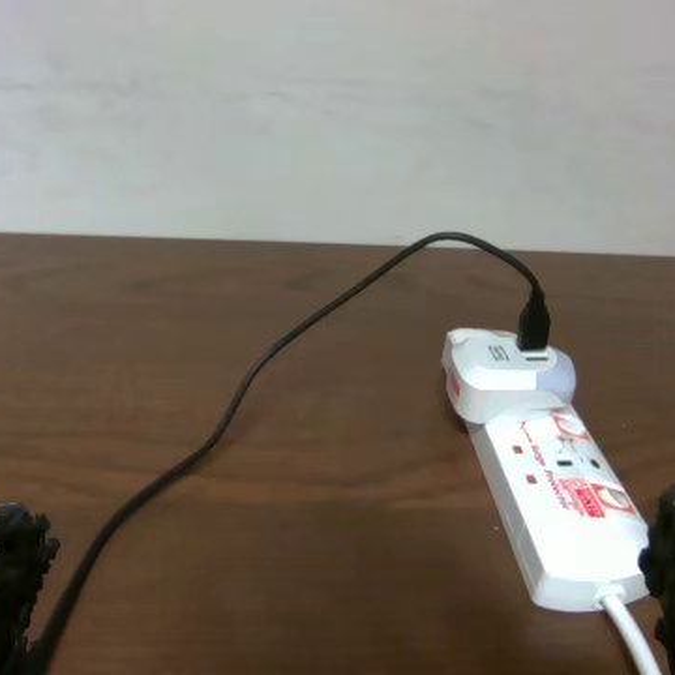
Q: gap between jaw tips and the white adapter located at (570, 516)?
A: 9.2 inches
